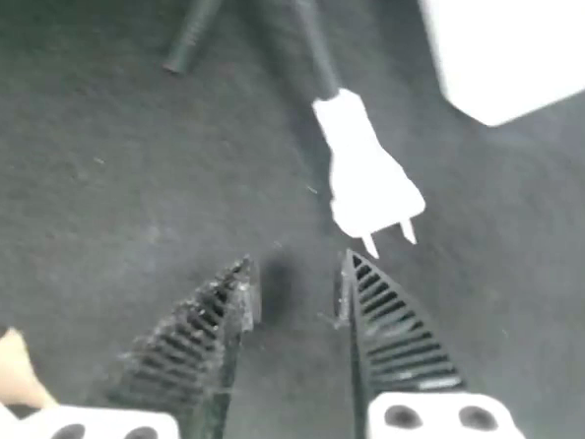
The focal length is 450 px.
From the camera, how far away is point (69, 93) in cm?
11.9

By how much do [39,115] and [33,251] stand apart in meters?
0.04

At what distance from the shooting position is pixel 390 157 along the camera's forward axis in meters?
0.14

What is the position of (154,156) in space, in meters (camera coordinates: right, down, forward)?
(-0.040, -0.018, 0.129)

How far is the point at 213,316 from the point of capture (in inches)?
4.05

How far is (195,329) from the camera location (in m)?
0.10

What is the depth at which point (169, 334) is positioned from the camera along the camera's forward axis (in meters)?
0.10

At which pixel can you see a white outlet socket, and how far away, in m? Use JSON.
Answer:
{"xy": [514, 42], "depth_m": 0.112}

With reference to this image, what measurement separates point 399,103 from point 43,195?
0.11m

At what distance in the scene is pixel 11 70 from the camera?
11.6cm

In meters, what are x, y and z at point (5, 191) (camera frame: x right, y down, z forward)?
(-0.082, -0.008, 0.129)

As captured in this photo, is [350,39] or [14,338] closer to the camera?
[350,39]

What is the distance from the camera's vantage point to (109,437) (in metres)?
0.07

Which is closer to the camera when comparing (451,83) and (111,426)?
(111,426)

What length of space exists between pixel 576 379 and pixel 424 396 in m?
0.15

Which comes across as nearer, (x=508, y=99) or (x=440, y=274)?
(x=508, y=99)

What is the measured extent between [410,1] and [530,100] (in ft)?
0.14

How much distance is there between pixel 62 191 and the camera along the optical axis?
0.13 metres
